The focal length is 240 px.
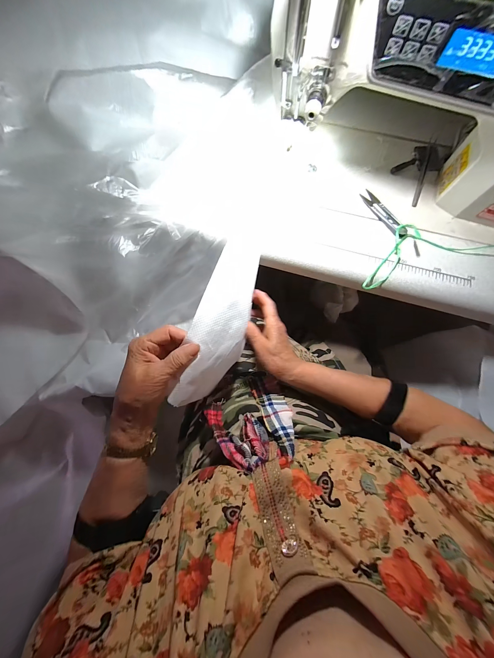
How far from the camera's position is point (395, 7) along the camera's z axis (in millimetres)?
210

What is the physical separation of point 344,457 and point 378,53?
0.410 metres

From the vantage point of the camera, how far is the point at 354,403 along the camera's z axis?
1.087 feet

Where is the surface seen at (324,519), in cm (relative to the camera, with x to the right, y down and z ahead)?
(6.3, 15.5, 19.3)

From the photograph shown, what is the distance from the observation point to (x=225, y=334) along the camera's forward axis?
1.028 ft

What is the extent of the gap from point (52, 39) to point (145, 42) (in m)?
0.130

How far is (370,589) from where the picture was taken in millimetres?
150

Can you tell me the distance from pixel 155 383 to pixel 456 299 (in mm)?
430

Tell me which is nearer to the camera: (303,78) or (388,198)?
(303,78)

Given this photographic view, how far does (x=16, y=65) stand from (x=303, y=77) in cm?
42.0

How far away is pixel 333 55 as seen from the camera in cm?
25.3

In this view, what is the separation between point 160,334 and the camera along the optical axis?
27.2 centimetres

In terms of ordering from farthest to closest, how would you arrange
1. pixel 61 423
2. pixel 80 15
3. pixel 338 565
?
pixel 61 423 → pixel 80 15 → pixel 338 565

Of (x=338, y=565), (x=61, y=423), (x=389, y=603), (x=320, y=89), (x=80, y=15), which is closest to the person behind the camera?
(x=389, y=603)

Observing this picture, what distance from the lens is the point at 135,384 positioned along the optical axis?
255mm

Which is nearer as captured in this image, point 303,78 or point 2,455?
point 303,78

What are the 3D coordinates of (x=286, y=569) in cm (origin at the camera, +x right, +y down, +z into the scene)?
(2.8, 16.7, 16.5)

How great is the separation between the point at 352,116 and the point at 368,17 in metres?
0.211

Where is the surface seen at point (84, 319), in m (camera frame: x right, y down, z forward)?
(-0.344, -0.020, 0.502)

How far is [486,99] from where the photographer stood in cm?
24.1

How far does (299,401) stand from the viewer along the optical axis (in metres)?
0.376

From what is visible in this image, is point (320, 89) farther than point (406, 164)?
No

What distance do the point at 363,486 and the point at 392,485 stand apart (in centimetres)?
2.4
